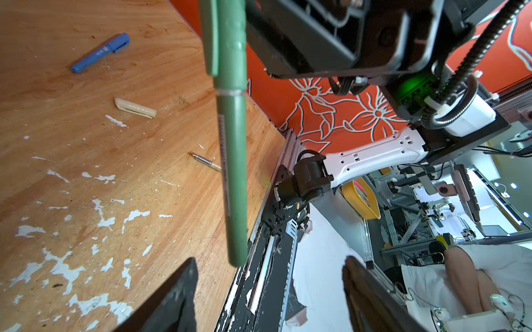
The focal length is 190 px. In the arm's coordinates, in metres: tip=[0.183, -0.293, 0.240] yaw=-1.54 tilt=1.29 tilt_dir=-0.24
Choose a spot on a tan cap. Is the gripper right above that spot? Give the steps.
Tan cap: pixel (135, 108)
Spot straight below the gripper: (138, 307)
Offset right in the image ≈ -0.111 m
Offset up in the image ≈ 0.244 m
Image right, in the arm's axes = (cos(yaw), sin(yaw)) = (cos(-1.54), sin(-1.54)) = (0.031, -1.000)
Image up, in the arm's axes = (-sin(yaw), cos(yaw)) = (1.000, 0.031)
Move = offset right × image right + offset up × image up = -0.111 × (0.031, -1.000) + 0.244 × (1.000, 0.031) = (0.241, 0.119) m
Goal = tip + move = (0.183, -0.293) + (0.241, 0.119) = (0.424, -0.174) m
Distance to move = √(0.241² + 0.119²) = 0.269 m
Lined up (within 0.02 m)? 0.269 ≥ 0.02, so no
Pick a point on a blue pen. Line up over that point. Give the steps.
Blue pen: pixel (99, 53)
Spot straight below the gripper: (138, 307)
Offset right in the image ≈ -0.192 m
Offset up in the image ≈ 0.305 m
Image right, in the arm's axes = (cos(yaw), sin(yaw)) = (cos(-1.54), sin(-1.54)) = (0.031, -1.000)
Image up, in the arm's axes = (-sin(yaw), cos(yaw)) = (1.000, 0.031)
Move = offset right × image right + offset up × image up = -0.192 × (0.031, -1.000) + 0.305 × (1.000, 0.031) = (0.299, 0.201) m
Goal = tip + move = (0.183, -0.293) + (0.299, 0.201) = (0.482, -0.092) m
Distance to move = √(0.299² + 0.201²) = 0.360 m
Lined up before the move (within 0.02 m)? 0.360 ≥ 0.02, so no
